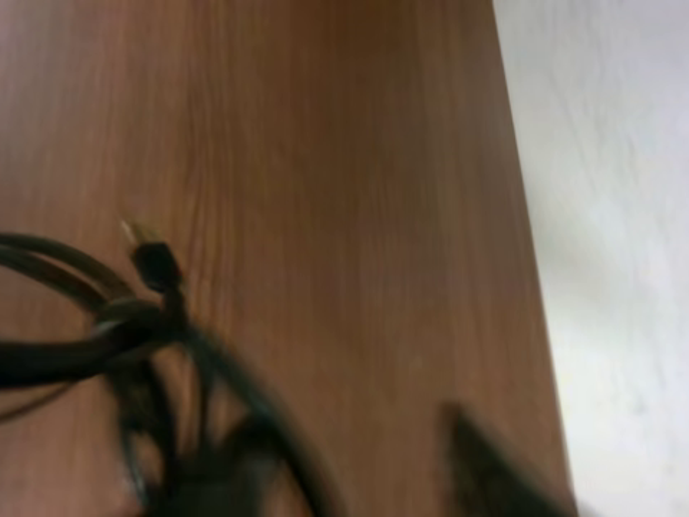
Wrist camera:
* **camera-nearest of the spot at 319,487 and the spot at 652,117:** the spot at 319,487
* **the spot at 161,59 to the spot at 378,86 straight line:** 234 millimetres
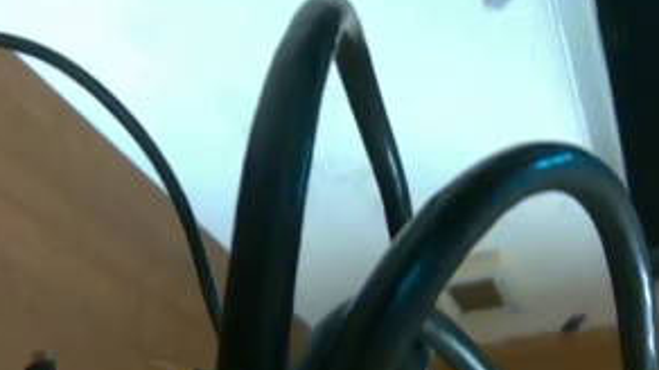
* **camera-nearest of the spot at 168,312 and the spot at 10,118:** the spot at 10,118
* **the spot at 156,25 to the spot at 536,258 straight line:** 484 millimetres
